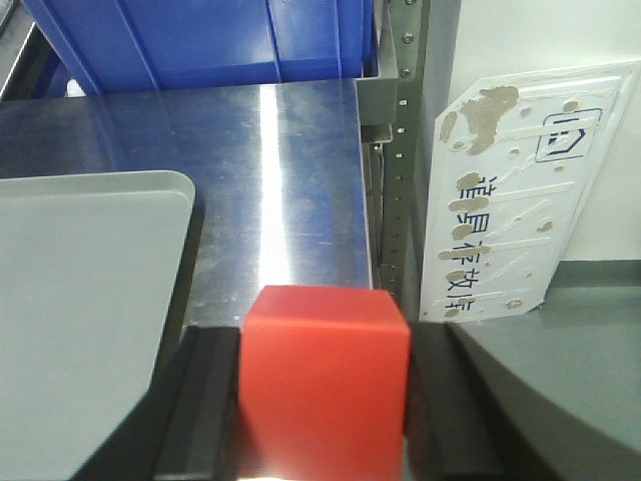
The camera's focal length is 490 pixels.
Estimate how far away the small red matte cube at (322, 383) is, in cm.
9.3
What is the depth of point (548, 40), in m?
0.72
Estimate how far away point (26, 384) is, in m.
0.31
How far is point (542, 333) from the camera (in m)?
1.23
